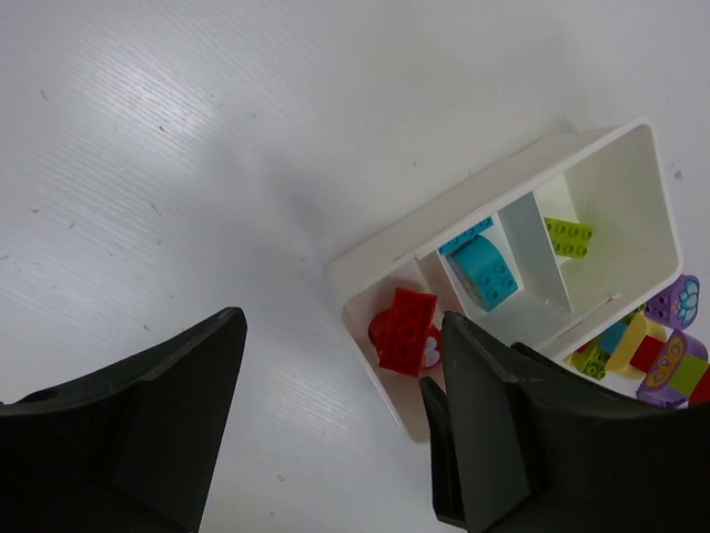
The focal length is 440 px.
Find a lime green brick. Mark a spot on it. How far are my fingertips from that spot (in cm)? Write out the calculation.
Where the fingertips would meet: pixel (337, 319), depth ≈ 14.9 cm
Lime green brick: pixel (570, 238), depth ≈ 39.8 cm
Ahead = object depth - fingertip depth = 39.8 - 14.9 = 24.9 cm
Right of the fingertips ≈ 20.4 cm
Down from the fingertips ≈ -4.6 cm
Distance = √(ahead² + right² + down²) = √(24.9² + 20.4² + (-4.6)²) = 32.5 cm
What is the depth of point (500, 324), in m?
0.40
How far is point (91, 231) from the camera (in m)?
0.31
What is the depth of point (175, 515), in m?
0.10
